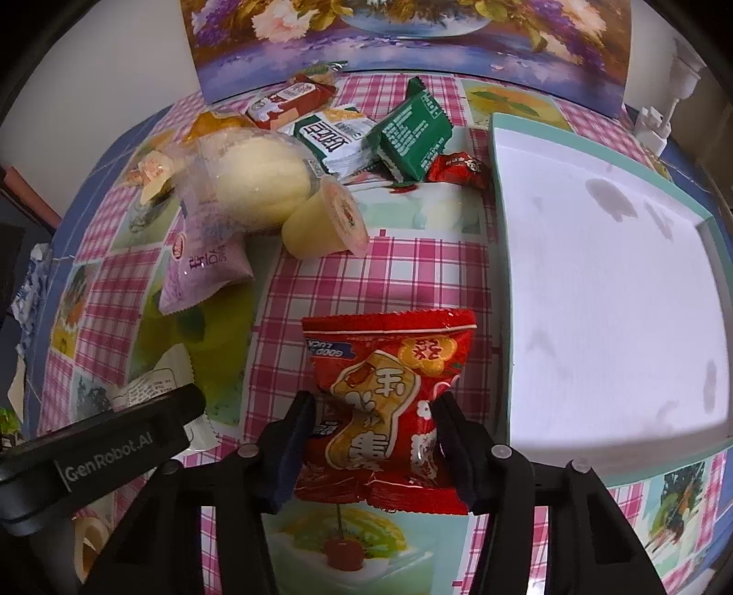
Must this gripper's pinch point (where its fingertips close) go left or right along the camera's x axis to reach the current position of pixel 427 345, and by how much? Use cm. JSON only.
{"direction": "right", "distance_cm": 2.0}

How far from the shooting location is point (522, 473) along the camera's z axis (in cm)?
6.1

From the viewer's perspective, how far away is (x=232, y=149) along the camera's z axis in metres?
0.117

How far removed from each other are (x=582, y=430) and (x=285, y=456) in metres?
0.142

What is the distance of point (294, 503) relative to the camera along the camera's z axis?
11.6 cm

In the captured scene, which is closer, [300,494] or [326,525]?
[300,494]

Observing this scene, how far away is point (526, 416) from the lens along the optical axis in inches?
4.58

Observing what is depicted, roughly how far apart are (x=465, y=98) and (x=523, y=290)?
0.218m

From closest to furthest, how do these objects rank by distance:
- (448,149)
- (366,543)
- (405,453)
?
(405,453) < (366,543) < (448,149)

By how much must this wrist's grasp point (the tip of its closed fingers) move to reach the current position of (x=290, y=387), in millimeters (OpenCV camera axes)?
(-42, -3, 7)

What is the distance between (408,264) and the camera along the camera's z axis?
0.150 meters

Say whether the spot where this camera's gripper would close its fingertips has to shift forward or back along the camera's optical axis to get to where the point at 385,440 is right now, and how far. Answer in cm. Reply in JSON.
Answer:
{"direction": "back", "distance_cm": 4.5}

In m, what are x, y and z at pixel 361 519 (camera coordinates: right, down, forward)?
(-0.005, 0.095, 0.111)

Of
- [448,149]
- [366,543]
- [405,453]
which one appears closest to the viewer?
[405,453]

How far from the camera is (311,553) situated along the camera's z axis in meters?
0.105

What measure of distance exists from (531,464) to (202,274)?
16.9 cm

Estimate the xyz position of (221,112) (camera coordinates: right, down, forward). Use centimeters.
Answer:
(-13.8, -19.2, 17.5)

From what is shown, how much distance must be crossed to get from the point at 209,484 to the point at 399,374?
0.074m

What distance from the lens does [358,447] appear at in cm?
8.5

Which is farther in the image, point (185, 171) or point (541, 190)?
point (541, 190)

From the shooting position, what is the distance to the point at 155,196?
0.185 metres

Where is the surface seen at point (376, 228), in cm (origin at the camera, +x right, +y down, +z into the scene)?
(0.3, -5.6, 16.1)

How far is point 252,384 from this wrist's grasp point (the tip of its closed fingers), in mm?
66

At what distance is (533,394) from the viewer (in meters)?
0.119

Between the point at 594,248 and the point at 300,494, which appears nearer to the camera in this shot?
the point at 300,494

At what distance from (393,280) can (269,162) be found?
0.094 meters

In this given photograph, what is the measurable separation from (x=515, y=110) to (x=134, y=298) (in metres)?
0.392
